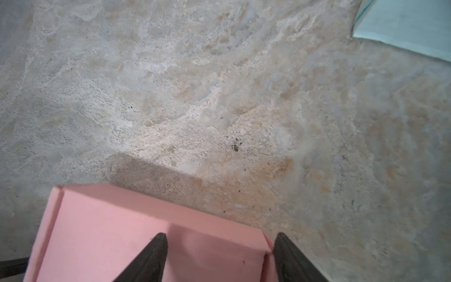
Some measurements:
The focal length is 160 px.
(1) to reach the pink box @ (101, 222) do the jaws go right?
Solution: No
(2) How far does the pink box @ (101, 222) lie from the point of view of this shot? Roughly is fine.
Solution: 0.11 m
